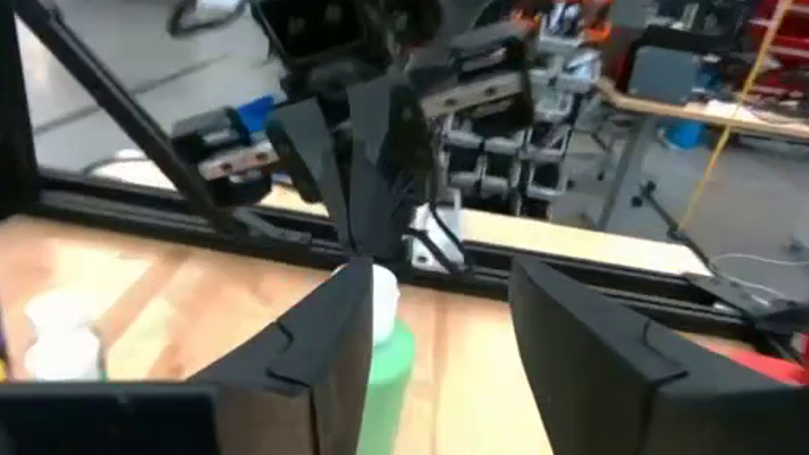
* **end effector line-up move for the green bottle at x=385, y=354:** left by 0.5 inches; down by 3.0 inches
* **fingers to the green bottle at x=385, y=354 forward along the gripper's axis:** 2.8 inches
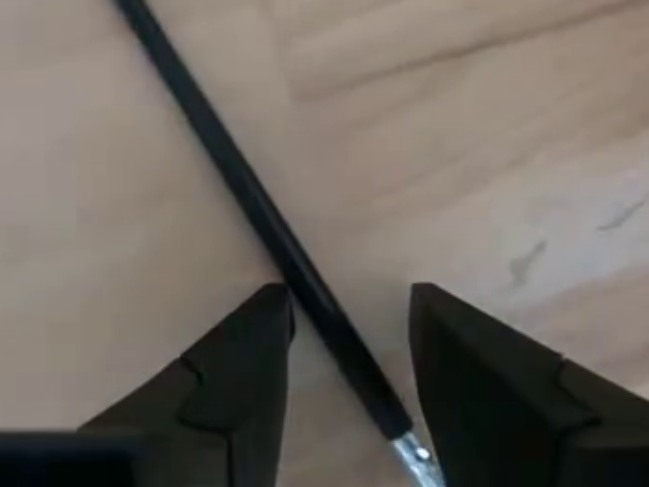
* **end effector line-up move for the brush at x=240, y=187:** left by 0.7 inches; up by 0.8 inches
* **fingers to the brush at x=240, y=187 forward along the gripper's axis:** 0.3 inches
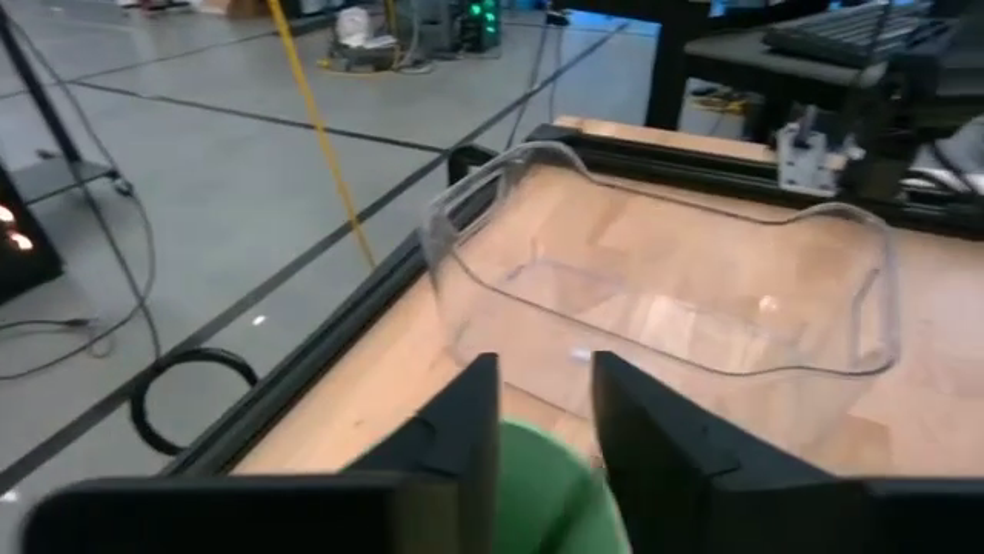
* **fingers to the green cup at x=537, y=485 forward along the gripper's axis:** 1.3 inches
